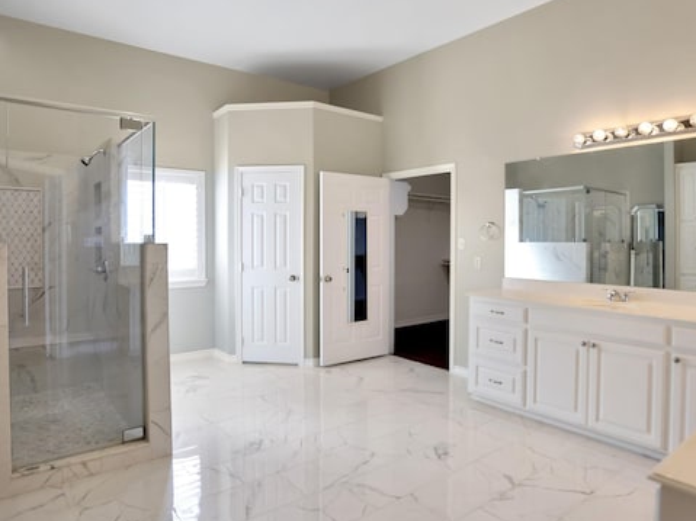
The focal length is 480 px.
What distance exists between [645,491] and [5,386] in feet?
10.7

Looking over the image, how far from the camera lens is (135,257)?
2878 mm

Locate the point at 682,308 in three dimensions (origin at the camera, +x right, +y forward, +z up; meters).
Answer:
(2.09, 3.04, -0.30)

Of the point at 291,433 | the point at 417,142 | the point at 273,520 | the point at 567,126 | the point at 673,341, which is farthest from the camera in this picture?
the point at 417,142

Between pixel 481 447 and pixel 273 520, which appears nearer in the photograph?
pixel 273 520

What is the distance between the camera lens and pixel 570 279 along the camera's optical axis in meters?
3.77

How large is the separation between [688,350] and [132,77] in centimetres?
499

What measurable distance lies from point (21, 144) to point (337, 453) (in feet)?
9.69

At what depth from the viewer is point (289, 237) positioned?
482cm

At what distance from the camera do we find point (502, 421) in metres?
3.40

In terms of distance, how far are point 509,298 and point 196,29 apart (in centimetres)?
357

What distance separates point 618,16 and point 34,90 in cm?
476

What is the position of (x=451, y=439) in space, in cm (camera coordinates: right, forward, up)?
(66, 310, -115)

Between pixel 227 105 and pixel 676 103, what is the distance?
12.8ft

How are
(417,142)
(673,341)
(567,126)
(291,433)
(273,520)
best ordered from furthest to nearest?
(417,142) > (567,126) > (291,433) > (673,341) > (273,520)

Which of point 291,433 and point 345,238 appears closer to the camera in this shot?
point 291,433

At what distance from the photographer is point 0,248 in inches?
91.5

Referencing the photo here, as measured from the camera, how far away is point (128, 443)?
2751 mm

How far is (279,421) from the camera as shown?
11.1 ft

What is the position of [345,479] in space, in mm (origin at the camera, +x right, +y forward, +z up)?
(-18, 2572, -1181)

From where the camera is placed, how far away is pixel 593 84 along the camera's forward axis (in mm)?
3610

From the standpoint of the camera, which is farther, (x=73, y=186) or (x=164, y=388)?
(x=73, y=186)

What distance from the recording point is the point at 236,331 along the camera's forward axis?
4881 millimetres
